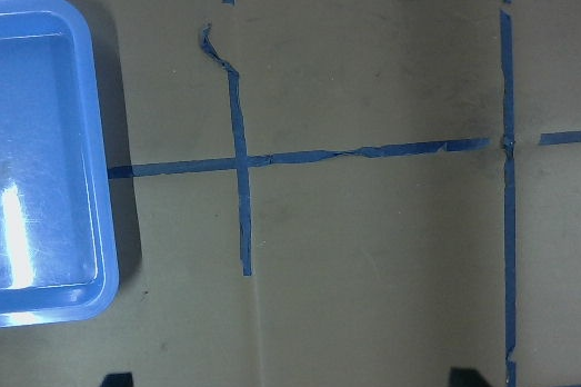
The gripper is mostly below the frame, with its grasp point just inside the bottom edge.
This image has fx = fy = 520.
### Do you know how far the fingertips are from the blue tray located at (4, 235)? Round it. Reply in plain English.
The distance separating the blue tray from the fingertips is 14 in.

